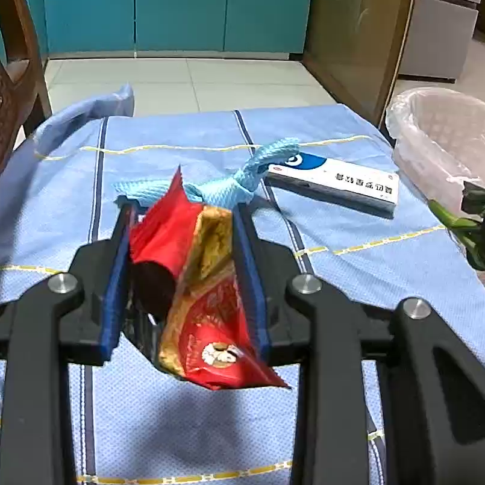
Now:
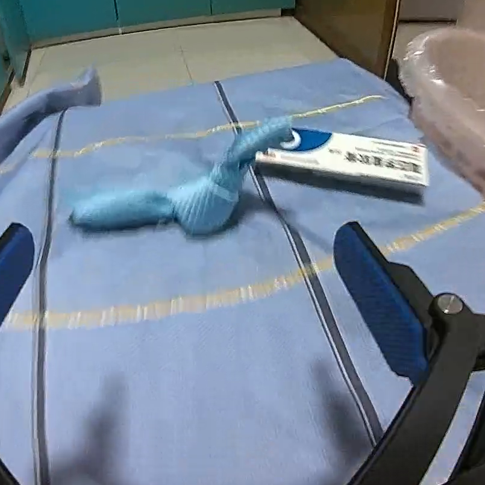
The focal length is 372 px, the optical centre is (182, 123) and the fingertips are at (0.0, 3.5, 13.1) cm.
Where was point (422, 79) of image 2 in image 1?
[402, 125]
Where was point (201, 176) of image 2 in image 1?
[226, 177]
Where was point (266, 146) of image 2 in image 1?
[277, 160]
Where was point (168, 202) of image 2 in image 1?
[199, 194]
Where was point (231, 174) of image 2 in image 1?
[252, 176]
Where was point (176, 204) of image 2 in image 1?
[205, 196]
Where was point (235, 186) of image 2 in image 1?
[253, 186]
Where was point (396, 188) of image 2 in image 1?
[372, 204]
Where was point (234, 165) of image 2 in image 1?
[254, 169]
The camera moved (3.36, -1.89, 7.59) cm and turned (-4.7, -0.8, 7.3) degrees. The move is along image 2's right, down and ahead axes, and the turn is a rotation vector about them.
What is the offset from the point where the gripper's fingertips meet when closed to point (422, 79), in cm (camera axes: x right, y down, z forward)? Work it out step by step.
In image 1: (402, 125)
Lens distortion: too large to triangulate
Estimated depth ≈ 26.4 cm
Right of the camera ≈ 20.3 cm
Down from the camera ≈ -3.7 cm
From the fingertips = (right, down, depth) - fingertips = (20.3, -3.7, 26.4) - (0.0, 3.5, 13.1) = (20.3, -7.2, 13.3) cm
Would closing now pinch that exact spot? no
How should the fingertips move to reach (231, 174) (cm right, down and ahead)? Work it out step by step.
In image 1: (252, 176)
Lens distortion: small
Corrected for the turn = (252, 176) rotated by (4.7, 0.8, -7.3) degrees = (261, 136)
Shift in y = 136 - 174 = -38 px
Pixels from centre = 136 - 123 = 13 px
Depth = (focal length * move down - pixels from centre * move ahead) / shift = (372 * (-1.89) - 13 * 7.59) / (-38) = (-703.08 - 98.67) / (-38) = -801.75 / (-38) = 21.1 cm
Right of the camera = (x - centre x) * depth / focal length = (231 - 182) * 21.1 / 372 = 2.8 cm
Down from the camera = (y - centre y) * depth / focal length = (174 - 123) * 21.1 / 372 = 2.9 cm
From the fingertips = (right, down, depth) - fingertips = (2.8, 2.9, 21.1) - (0.0, 3.5, 13.1) = (2.8, -0.6, 8.0) cm
Would closing now pinch that exact spot? no
